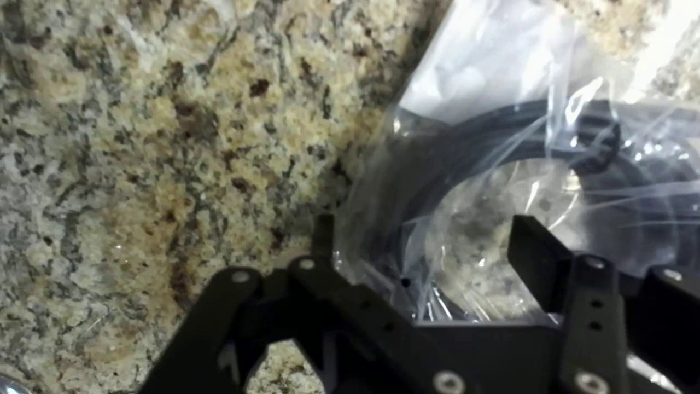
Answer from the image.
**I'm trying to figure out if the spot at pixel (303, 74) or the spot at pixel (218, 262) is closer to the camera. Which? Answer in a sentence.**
It's the spot at pixel (303, 74).

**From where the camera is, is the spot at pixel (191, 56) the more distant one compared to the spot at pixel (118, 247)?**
No

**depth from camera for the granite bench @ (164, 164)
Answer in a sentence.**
The granite bench @ (164, 164) sits about 168 mm away.

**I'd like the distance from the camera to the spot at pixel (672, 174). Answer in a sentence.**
It's 153 mm away.

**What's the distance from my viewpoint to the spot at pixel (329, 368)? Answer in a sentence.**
It's about 105 mm away.

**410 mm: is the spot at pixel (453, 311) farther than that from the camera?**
No

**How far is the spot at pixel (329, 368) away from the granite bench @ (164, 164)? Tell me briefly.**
Looks like 113 mm.

